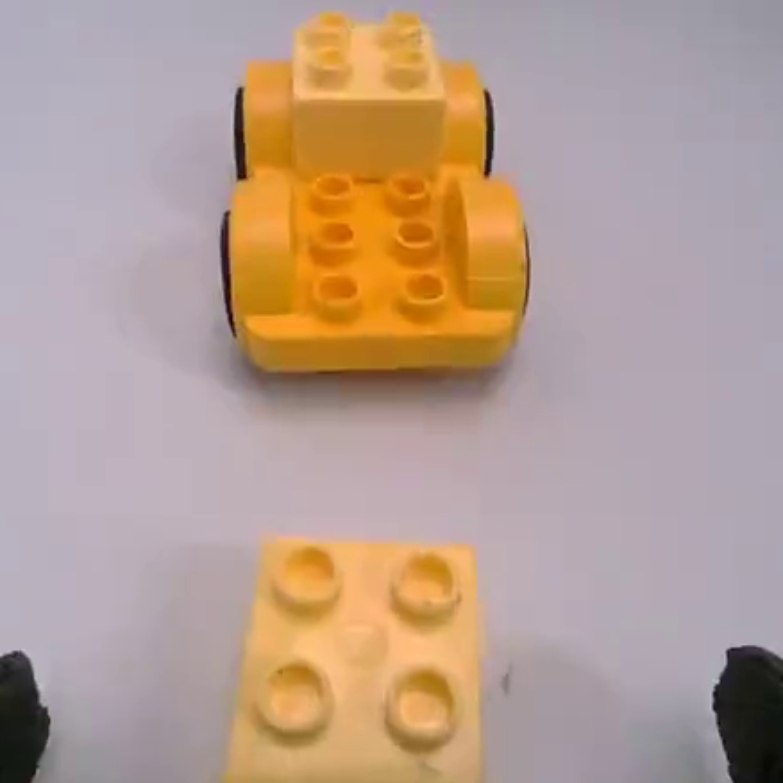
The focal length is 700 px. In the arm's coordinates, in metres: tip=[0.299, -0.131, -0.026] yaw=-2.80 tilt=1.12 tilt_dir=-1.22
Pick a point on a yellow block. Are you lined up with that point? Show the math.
Yellow block: pixel (358, 696)
Going straight down, the gripper lands at: (381, 689)
Error right in the image ~ -0.002 m
Error up in the image ~ -0.003 m
Image right, in the arm's axes = (cos(yaw), sin(yaw)) = (cos(-2.80), sin(-2.80)) = (-0.942, -0.335)
Image up, in the arm's axes = (-sin(yaw), cos(yaw)) = (0.335, -0.942)
Move = error right * image right + error up * image up = -0.002 * (-0.942, -0.335) + (-0.003) * (0.335, -0.942) = (0.001, 0.003) m
Target = tip + move = (0.299, -0.131) + (0.001, 0.003) = (0.300, -0.128) m
Length of the move = sqrt(0.001**2 + 0.003**2) = 0.003 m
Lined up (within 0.02 m)? 0.003 < 0.02, so yes
